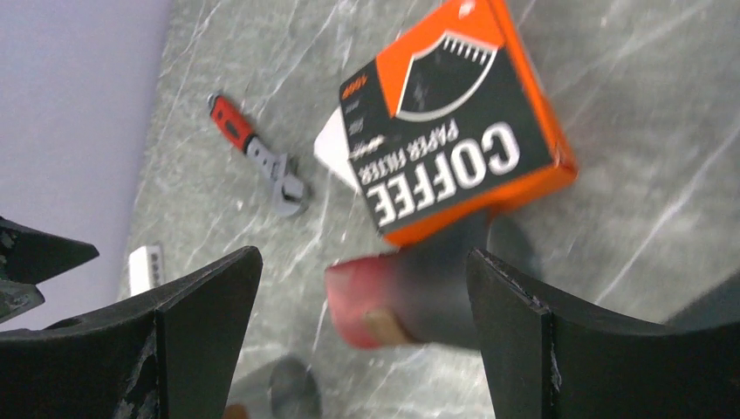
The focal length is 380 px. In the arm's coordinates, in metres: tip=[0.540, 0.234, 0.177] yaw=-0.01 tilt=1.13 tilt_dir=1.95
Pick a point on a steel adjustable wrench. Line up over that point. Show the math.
Steel adjustable wrench: pixel (278, 169)
Spot straight below the gripper: (506, 254)
Offset right in the image ≈ -0.239 m
Offset up in the image ≈ 0.092 m
Image right, in the arm's axes = (cos(yaw), sin(yaw)) = (cos(-0.01), sin(-0.01)) = (1.000, -0.010)
Image up, in the arm's axes = (-sin(yaw), cos(yaw)) = (0.010, 1.000)
Move = offset right × image right + offset up × image up = -0.239 × (1.000, -0.010) + 0.092 × (0.010, 1.000) = (-0.238, 0.094) m
Target = tip + move = (0.540, 0.234) + (-0.238, 0.094) = (0.302, 0.328) m
Length of the move = √((-0.238)² + 0.094²) = 0.256 m
Lined up before the move (within 0.02 m)? 0.256 ≥ 0.02, so no
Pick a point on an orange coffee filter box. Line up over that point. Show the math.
Orange coffee filter box: pixel (458, 144)
Spot straight below the gripper: (506, 254)
Offset right in the image ≈ -0.008 m
Offset up in the image ≈ 0.069 m
Image right, in the arm's axes = (cos(yaw), sin(yaw)) = (cos(-0.01), sin(-0.01)) = (1.000, -0.010)
Image up, in the arm's axes = (-sin(yaw), cos(yaw)) = (0.010, 1.000)
Move = offset right × image right + offset up × image up = -0.008 × (1.000, -0.010) + 0.069 × (0.010, 1.000) = (-0.007, 0.069) m
Target = tip + move = (0.540, 0.234) + (-0.007, 0.069) = (0.533, 0.303) m
Length of the move = √((-0.007)² + 0.069²) = 0.069 m
Lined up before the move (within 0.02 m)? 0.069 ≥ 0.02, so no
